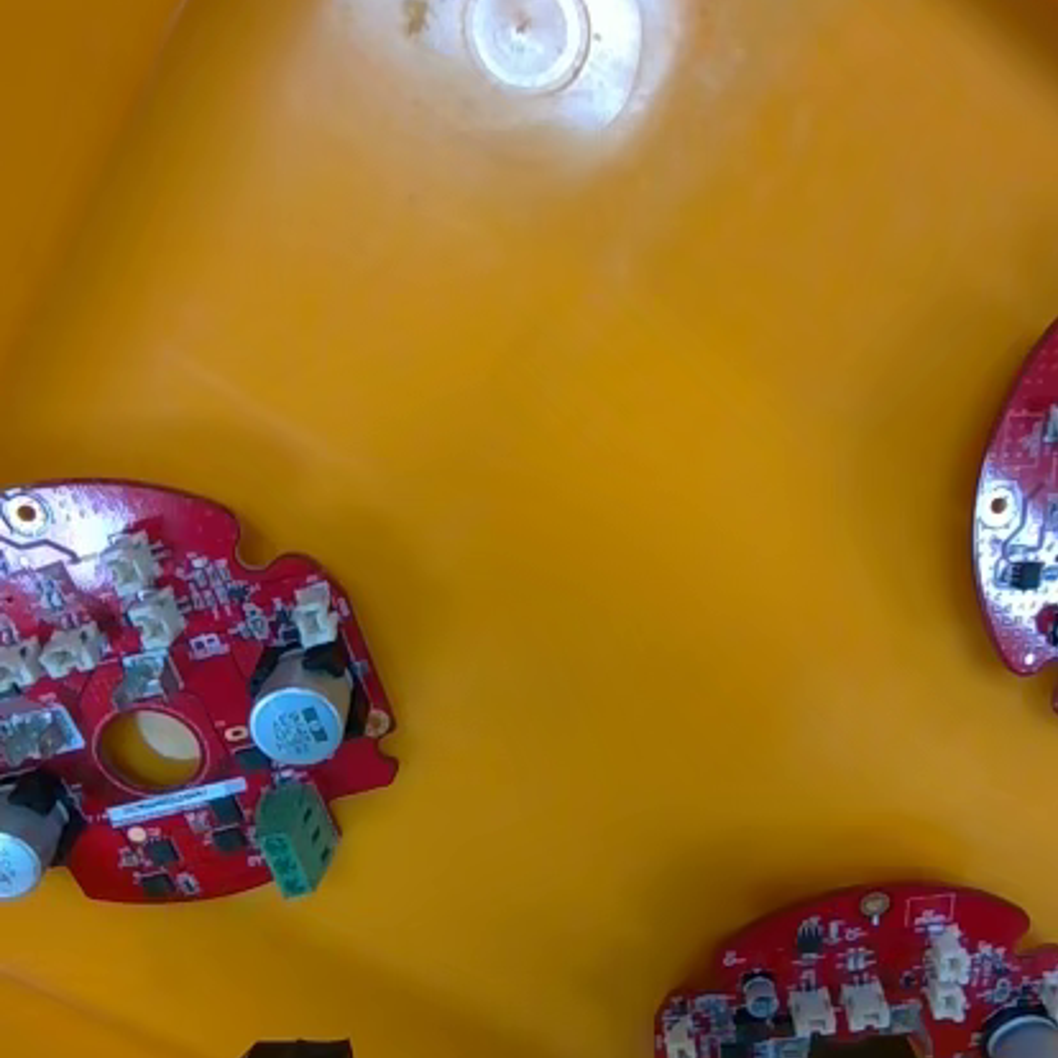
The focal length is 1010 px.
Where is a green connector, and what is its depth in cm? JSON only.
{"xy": [295, 834], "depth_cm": 18.6}
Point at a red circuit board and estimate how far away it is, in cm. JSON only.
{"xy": [52, 555], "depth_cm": 16.9}
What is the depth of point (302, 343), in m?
0.175
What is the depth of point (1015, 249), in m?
0.177
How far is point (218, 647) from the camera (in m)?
0.179
